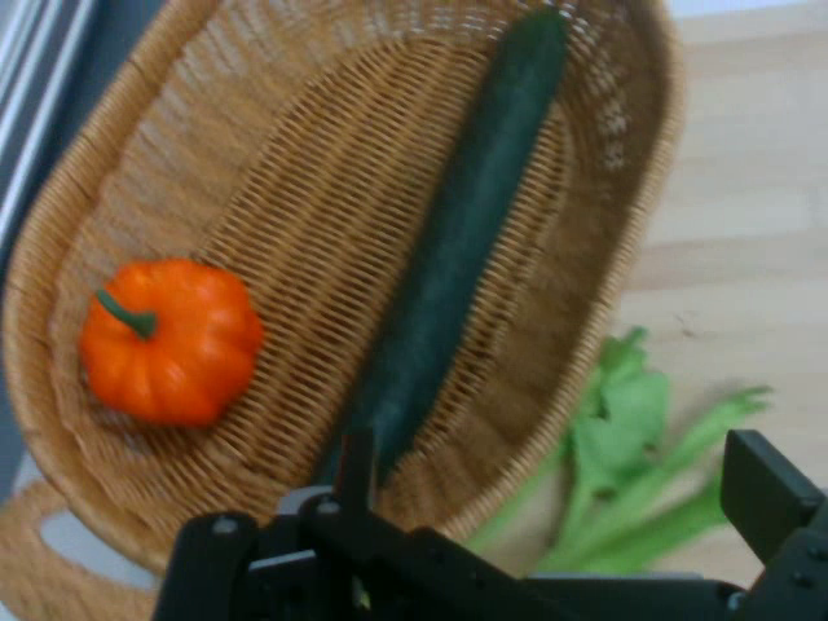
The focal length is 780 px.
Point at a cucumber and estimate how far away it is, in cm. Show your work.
Pixel: (392, 397)
Opposite edges: (418, 238), (484, 266)
Span in the image = sqrt((484 - 418)^2 + (266 - 238)^2) = 72 px
Physical span: about 3.4 cm
Depth = focal length * physical span / span in the image = 780 * 3.4 / 72 = 36.8 cm
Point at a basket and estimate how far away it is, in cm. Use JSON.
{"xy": [268, 139], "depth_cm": 44.0}
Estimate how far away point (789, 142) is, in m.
0.408
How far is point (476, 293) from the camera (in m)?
0.370
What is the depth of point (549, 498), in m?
0.355
